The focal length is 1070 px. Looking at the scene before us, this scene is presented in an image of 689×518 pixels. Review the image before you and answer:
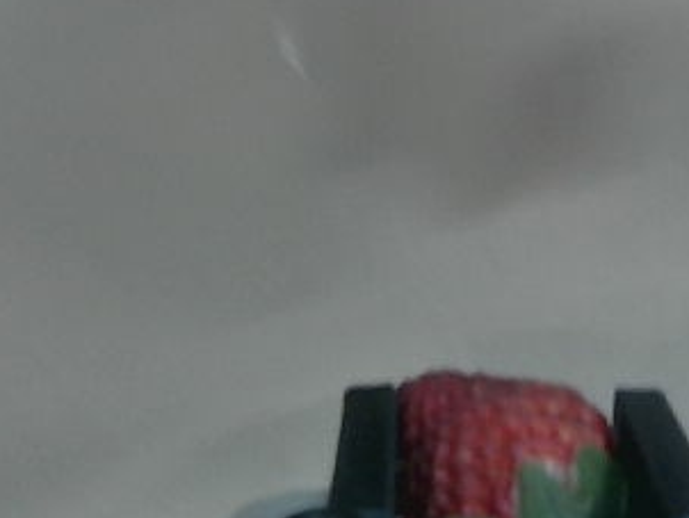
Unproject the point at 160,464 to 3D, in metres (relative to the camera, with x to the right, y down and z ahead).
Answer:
(-0.033, 0.037, 0.201)

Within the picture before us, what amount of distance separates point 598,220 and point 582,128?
0.052 feet

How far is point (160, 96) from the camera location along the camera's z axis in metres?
0.176

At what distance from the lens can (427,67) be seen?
0.554ft

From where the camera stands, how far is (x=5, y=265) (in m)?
0.190

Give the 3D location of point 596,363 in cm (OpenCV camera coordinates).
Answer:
(4.4, 1.8, 18.4)

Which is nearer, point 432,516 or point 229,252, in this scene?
point 432,516

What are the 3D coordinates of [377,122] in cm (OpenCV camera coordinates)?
(0.5, -2.2, 17.3)

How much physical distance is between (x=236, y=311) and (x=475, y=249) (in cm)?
4.3

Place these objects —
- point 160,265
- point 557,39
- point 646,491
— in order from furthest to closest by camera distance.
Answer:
point 160,265, point 557,39, point 646,491

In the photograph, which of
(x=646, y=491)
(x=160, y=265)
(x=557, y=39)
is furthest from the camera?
(x=160, y=265)

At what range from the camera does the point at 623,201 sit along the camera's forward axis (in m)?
0.173

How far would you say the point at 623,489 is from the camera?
0.140 m

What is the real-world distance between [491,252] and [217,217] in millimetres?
47

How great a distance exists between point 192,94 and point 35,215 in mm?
35

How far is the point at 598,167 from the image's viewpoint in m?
0.172

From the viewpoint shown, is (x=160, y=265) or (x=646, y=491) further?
(x=160, y=265)

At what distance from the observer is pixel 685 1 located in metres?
0.160

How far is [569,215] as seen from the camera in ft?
0.574

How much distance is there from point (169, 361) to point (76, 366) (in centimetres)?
1.7

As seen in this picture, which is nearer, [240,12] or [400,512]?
[400,512]

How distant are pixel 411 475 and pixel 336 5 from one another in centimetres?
7.4

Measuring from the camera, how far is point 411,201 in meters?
0.177
